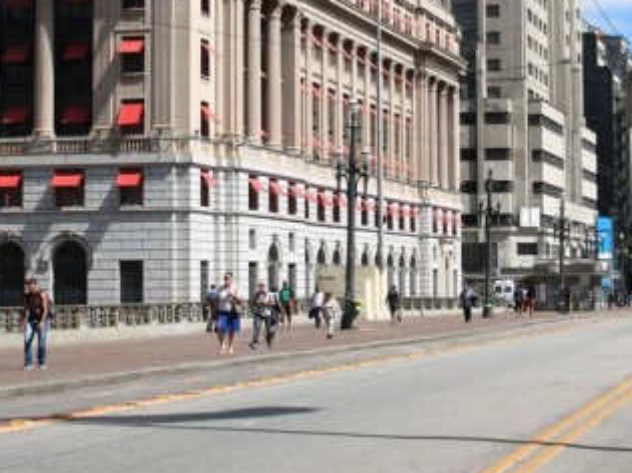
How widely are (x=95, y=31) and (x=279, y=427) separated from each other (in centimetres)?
6027

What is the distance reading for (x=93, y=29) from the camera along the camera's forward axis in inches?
2938

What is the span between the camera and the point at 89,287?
73546mm

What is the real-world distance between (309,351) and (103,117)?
39799 mm

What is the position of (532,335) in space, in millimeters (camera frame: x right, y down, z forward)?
(7486, 3433, 49964)

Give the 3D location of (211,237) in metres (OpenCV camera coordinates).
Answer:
(-5.26, 0.04, 74.12)

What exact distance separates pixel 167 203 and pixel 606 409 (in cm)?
5497

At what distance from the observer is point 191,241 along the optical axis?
72.1 m

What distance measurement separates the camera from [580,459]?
1311 cm

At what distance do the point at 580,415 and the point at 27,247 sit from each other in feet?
197

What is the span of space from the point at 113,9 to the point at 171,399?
2168 inches

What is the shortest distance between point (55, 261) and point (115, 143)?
6.87 m

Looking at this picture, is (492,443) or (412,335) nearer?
(492,443)

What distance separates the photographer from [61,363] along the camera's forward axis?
31808mm

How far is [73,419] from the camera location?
59.0ft

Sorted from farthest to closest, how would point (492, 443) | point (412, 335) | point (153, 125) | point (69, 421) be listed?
point (153, 125) → point (412, 335) → point (69, 421) → point (492, 443)

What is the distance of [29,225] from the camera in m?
74.6

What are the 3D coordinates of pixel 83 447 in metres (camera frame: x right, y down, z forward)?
(-2.28, 2.08, 14.58)

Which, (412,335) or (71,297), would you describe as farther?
(71,297)

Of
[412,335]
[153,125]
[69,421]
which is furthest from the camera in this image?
[153,125]

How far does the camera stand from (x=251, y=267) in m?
77.7

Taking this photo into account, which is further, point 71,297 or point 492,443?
point 71,297

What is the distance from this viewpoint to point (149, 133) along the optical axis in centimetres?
7284
